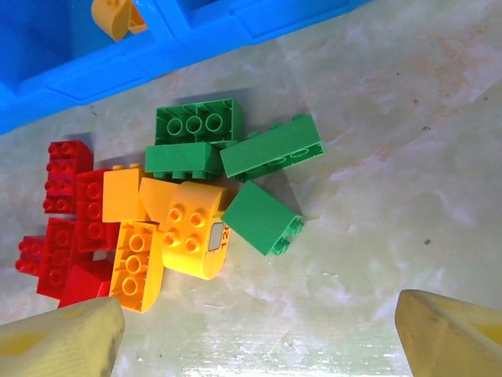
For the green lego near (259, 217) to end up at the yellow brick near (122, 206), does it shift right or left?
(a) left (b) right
a
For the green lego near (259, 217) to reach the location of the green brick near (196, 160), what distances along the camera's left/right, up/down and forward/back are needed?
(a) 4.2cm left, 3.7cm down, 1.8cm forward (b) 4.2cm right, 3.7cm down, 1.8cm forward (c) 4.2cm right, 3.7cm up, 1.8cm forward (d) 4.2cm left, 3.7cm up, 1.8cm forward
d
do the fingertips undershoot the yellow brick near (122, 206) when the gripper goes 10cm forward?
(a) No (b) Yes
b
